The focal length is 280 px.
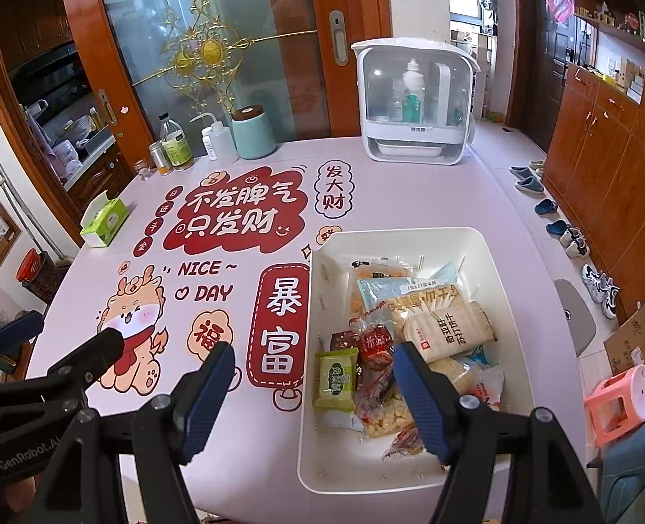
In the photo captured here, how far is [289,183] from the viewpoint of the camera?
627 millimetres

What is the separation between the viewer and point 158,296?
1.496 ft

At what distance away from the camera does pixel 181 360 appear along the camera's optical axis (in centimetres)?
37.2

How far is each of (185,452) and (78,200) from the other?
5.780 feet

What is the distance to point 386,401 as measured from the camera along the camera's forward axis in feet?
0.93

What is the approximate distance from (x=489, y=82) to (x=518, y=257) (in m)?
3.02

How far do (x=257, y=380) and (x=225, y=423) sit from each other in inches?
3.00

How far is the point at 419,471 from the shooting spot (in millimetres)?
241

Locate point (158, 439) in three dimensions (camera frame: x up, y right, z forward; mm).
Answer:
(-51, -48, 59)

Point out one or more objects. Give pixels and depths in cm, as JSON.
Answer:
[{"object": "pale blue pack", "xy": [405, 288], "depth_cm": 32.8}, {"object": "green tissue box", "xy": [105, 224], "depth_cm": 57.2}, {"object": "pink table", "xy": [245, 437], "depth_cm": 29.5}, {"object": "mint canister", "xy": [254, 133], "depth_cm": 66.9}, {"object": "white cracker pack", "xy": [448, 334], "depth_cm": 29.3}, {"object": "white rectangular bin", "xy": [492, 277], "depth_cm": 31.8}]

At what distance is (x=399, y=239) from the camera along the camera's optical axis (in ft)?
1.25

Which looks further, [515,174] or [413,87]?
[515,174]

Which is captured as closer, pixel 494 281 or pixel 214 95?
pixel 494 281

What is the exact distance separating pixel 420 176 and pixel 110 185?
180.4cm

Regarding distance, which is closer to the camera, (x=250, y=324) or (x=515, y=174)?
(x=250, y=324)

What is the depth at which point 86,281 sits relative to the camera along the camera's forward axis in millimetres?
513

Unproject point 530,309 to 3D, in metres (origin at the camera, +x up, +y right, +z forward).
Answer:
(-0.073, 0.336, 0.353)

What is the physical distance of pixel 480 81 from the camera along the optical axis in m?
2.20
